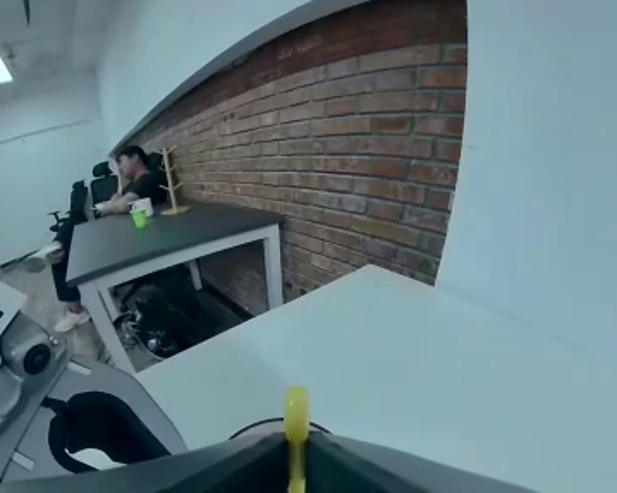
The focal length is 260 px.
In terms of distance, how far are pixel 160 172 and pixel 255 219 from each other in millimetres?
1032

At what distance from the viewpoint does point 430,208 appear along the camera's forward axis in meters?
0.626

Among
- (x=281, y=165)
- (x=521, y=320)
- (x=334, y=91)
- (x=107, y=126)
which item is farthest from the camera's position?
(x=107, y=126)

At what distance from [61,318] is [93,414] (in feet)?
7.707

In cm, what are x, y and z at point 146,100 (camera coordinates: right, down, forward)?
(-106.0, -103.4, 154.3)

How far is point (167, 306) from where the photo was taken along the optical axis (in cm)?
145.2

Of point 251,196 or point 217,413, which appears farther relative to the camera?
point 251,196

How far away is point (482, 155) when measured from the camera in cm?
37.2

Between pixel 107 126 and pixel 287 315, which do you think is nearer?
pixel 287 315

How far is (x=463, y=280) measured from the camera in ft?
1.404

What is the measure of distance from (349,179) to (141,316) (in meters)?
1.387

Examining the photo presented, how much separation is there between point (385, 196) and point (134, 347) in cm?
158.5

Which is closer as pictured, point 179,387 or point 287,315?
point 179,387

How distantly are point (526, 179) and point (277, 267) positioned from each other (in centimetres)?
91.6

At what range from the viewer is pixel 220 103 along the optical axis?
3.839 feet

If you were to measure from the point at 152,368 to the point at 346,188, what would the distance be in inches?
27.39

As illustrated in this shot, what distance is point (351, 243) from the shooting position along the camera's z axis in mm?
828

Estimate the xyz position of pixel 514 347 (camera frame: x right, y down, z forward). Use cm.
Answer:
(30.1, 13.1, 29.8)

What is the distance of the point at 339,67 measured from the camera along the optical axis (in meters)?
0.710

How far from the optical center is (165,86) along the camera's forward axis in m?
1.271

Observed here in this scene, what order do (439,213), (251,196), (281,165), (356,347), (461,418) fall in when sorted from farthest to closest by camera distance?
(251,196)
(281,165)
(439,213)
(356,347)
(461,418)

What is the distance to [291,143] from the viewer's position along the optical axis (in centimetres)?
92.1

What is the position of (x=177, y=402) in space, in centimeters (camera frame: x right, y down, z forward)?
(-14.4, 16.4, 22.8)
